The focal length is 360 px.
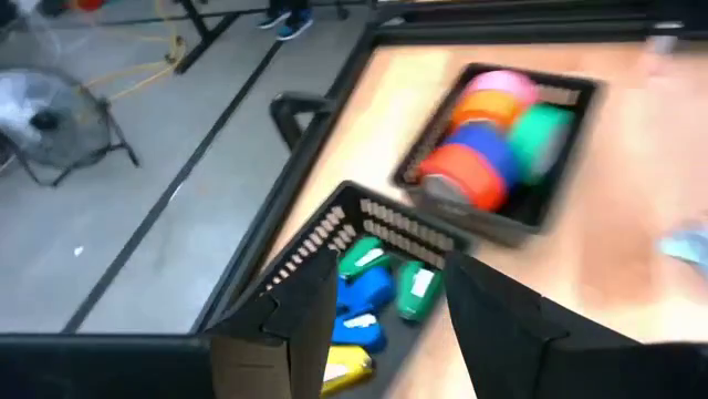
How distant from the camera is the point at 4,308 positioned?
4.897 ft

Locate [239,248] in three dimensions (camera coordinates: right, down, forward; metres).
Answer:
(-0.101, 0.039, 0.307)

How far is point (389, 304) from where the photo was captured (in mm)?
263

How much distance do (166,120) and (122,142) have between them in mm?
275

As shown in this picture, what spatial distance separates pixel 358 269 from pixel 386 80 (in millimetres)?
261

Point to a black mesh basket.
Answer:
(333, 226)

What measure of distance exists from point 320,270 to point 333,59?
84.58 inches

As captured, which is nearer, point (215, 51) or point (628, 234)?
point (628, 234)

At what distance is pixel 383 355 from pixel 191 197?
5.242ft

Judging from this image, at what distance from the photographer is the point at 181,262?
1426 mm

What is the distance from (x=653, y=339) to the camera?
0.216 metres

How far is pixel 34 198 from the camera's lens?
1920mm

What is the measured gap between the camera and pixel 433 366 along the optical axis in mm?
237

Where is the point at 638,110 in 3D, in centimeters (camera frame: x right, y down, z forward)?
(25.5, -8.4, 32.1)

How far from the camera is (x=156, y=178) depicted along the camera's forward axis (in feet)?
5.812

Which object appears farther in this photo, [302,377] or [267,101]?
[267,101]

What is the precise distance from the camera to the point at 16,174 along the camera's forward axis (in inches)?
83.27
